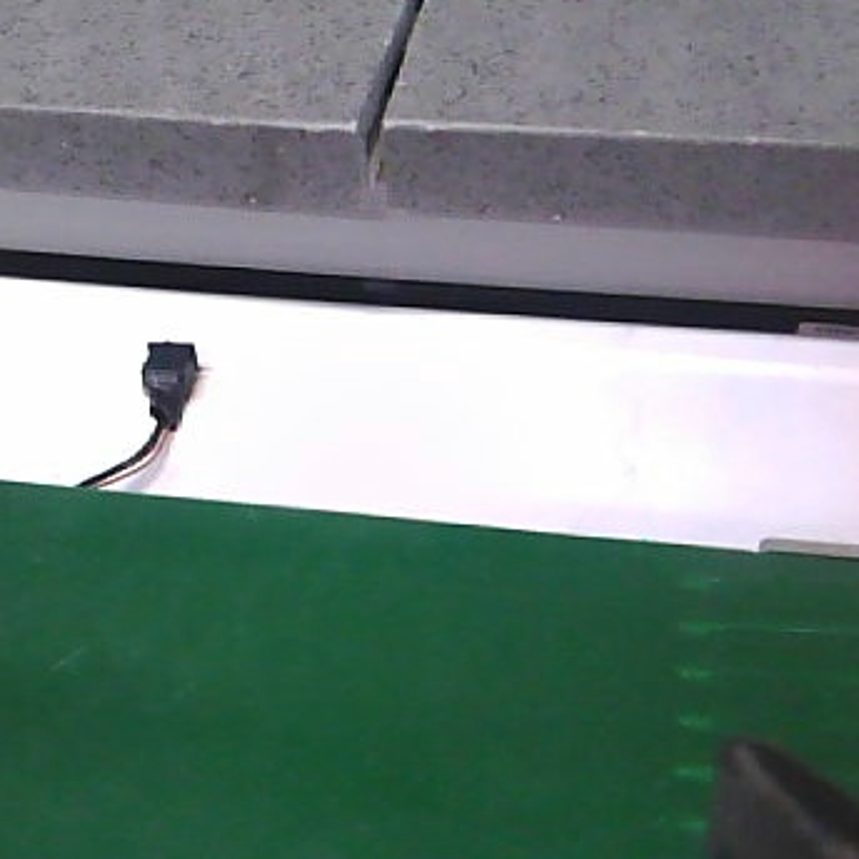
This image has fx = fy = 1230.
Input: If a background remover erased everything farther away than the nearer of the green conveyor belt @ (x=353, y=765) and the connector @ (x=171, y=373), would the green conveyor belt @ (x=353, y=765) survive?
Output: yes
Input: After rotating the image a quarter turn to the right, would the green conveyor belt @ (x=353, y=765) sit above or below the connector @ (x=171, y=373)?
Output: below
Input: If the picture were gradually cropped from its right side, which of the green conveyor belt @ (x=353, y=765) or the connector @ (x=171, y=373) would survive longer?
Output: the connector
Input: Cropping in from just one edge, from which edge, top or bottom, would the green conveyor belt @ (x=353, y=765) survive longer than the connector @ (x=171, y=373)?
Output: top
